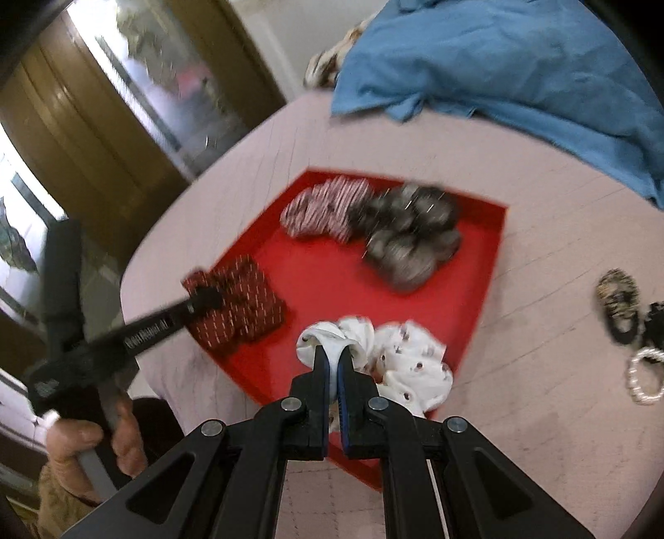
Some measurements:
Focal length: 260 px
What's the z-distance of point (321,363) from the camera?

3.9 in.

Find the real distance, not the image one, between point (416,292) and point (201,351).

8.3 in.

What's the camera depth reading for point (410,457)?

2.0 in.

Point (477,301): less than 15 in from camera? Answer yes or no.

Yes.

